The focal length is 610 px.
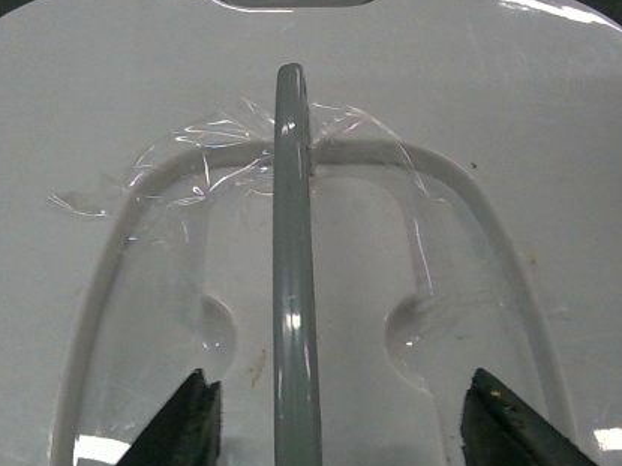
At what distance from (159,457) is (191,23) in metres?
0.165

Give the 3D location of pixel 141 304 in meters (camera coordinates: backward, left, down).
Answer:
(-0.131, 0.037, 0.016)

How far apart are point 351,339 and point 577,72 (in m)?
0.125

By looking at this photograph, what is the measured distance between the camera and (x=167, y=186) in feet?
0.506

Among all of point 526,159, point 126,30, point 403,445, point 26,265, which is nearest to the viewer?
point 403,445

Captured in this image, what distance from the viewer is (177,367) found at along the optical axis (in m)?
0.120

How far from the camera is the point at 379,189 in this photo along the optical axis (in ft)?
0.513

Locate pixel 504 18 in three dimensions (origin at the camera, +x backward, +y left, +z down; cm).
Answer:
(-21.5, -6.7, -7.4)

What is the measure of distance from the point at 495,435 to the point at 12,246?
0.371 feet

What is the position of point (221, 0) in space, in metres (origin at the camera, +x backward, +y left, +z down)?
(-0.215, 0.032, -0.082)

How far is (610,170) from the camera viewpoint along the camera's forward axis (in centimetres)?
16.2

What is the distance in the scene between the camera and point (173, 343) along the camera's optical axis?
0.409 feet

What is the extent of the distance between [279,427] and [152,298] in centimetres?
5.4

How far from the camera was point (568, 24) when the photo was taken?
21.7 centimetres

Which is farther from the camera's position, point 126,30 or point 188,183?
point 126,30

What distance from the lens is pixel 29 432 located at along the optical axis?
0.361ft

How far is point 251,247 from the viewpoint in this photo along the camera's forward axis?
0.465 ft

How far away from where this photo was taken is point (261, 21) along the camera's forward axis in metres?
0.205

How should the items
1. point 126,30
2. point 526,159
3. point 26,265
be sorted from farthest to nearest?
point 126,30 → point 526,159 → point 26,265

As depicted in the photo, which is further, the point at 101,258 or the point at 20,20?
the point at 20,20

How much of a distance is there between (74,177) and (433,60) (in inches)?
4.49

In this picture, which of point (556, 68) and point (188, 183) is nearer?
point (188, 183)

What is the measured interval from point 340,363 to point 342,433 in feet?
0.051
